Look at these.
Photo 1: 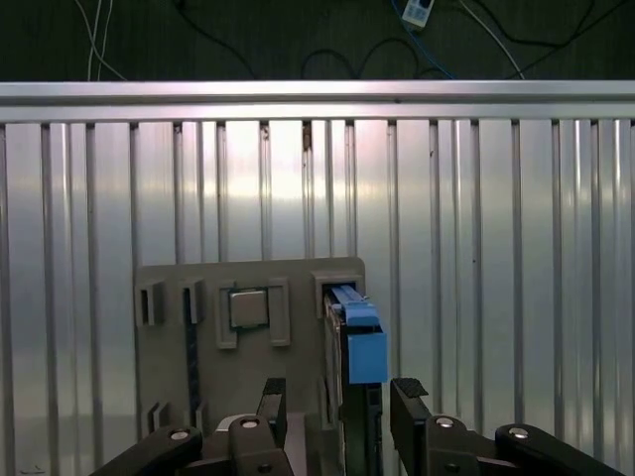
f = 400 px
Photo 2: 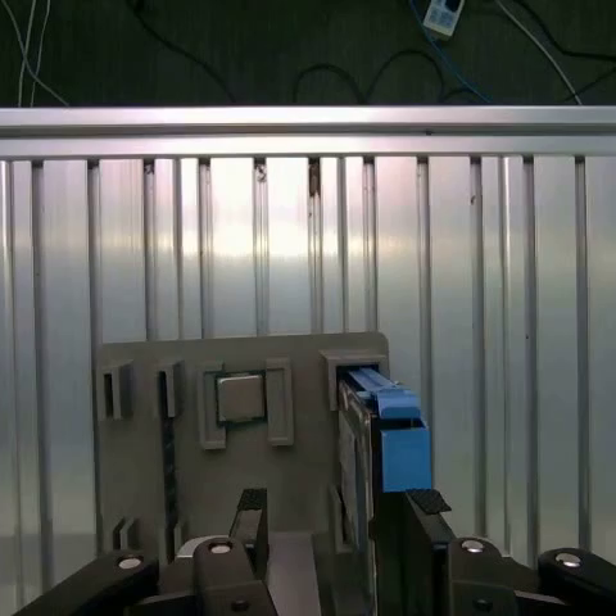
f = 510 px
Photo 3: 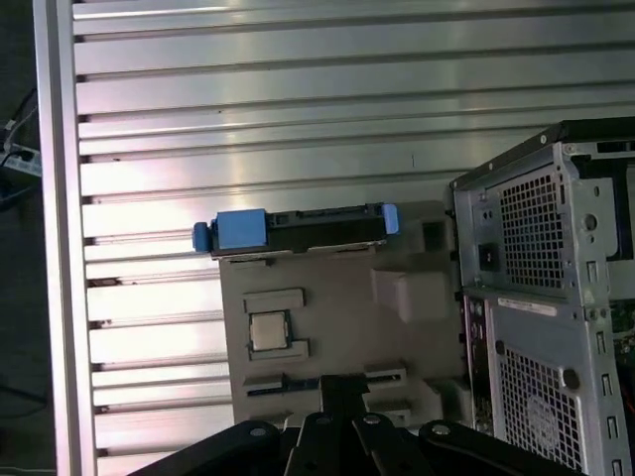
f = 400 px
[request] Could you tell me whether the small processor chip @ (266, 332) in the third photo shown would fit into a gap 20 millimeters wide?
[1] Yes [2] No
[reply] [2]
